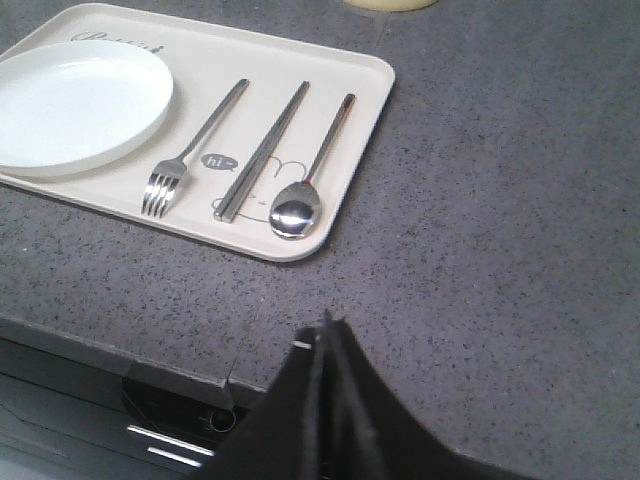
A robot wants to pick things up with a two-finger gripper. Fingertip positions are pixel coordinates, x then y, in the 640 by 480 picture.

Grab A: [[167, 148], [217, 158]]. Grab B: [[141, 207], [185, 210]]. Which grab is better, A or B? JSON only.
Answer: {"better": "A", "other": "slips"}

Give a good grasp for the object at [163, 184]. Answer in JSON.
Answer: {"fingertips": [[181, 145], [211, 151]]}

